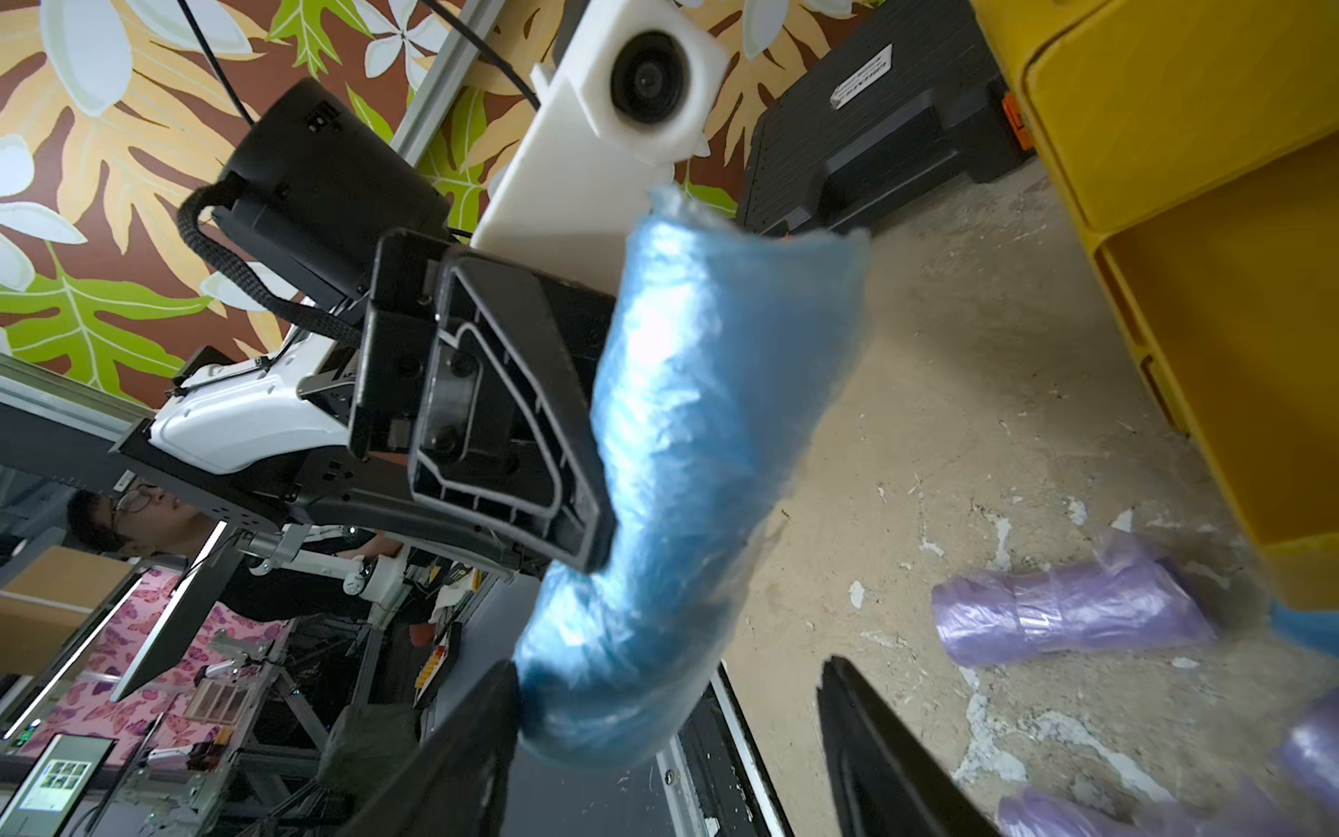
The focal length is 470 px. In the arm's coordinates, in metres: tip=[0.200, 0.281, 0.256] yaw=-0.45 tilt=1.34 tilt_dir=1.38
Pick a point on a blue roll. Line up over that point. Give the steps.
Blue roll: at (727, 361)
Where the gripper would land: (669, 685)
Error right in the picture ≈ 0.049 m
Error up in the picture ≈ 0.023 m
Picture right, in the arm's axes = (cos(yaw), sin(yaw)) = (cos(-0.45), sin(-0.45)) = (0.900, -0.435)
Picture up, in the arm's axes = (-sin(yaw), cos(yaw)) = (0.435, 0.900)
Move = error right · picture right + error up · picture up = 0.049 · (0.900, -0.435) + 0.023 · (0.435, 0.900) = (0.054, -0.001) m
Goal = tip + move = (0.200, 0.281) + (0.054, -0.001) = (0.254, 0.280) m
Length of the move = √(0.054² + (-0.001)²) = 0.054 m
Already lined up (within 0.02 m)? 0.054 ≥ 0.02, so no
